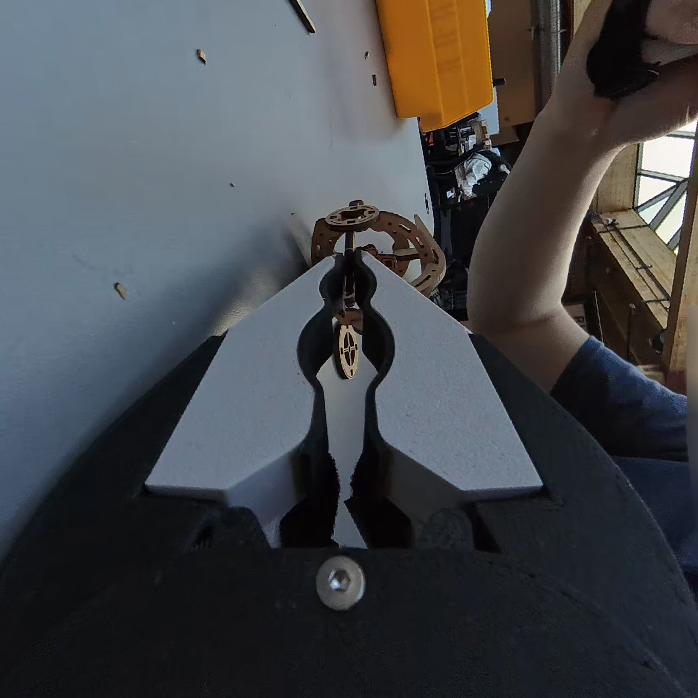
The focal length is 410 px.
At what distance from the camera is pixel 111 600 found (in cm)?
5.4

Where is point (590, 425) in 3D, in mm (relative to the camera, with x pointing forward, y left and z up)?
(394, -224, -66)

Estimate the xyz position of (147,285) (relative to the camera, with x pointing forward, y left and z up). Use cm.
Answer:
(9.1, 4.5, 1.5)

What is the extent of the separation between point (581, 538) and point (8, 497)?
0.274ft

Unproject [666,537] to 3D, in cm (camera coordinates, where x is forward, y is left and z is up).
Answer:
(32.6, -23.5, -13.4)

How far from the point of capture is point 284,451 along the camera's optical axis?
0.239ft

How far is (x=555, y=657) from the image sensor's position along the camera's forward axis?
4.9cm

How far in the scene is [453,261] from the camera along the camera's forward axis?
300.5cm

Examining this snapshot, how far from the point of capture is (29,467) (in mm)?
69

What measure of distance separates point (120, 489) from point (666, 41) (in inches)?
10.60

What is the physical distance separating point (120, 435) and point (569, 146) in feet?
1.00

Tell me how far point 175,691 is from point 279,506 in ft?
0.10

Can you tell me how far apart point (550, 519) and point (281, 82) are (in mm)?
177

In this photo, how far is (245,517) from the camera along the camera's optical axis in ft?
0.21

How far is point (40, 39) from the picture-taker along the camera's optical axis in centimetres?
6.8

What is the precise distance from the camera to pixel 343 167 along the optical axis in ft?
0.76

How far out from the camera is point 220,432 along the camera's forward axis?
7.6 centimetres

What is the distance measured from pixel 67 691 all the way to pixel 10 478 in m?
0.03
